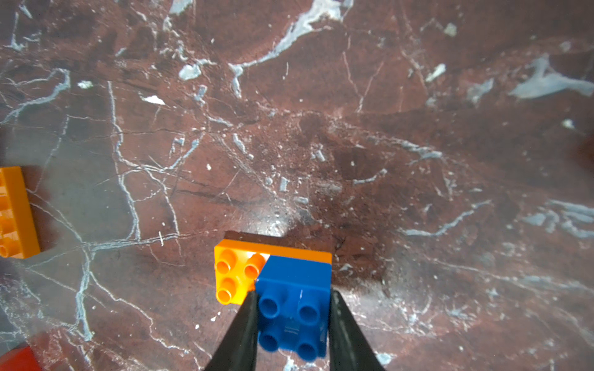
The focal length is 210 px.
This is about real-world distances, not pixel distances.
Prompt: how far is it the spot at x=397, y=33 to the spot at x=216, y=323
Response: They're about 7.1 inches apart.

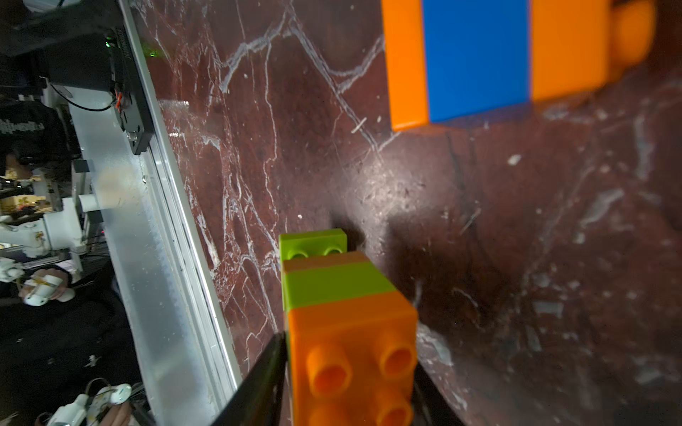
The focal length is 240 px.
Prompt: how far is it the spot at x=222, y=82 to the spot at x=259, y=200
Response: They're about 3.3 inches apart.

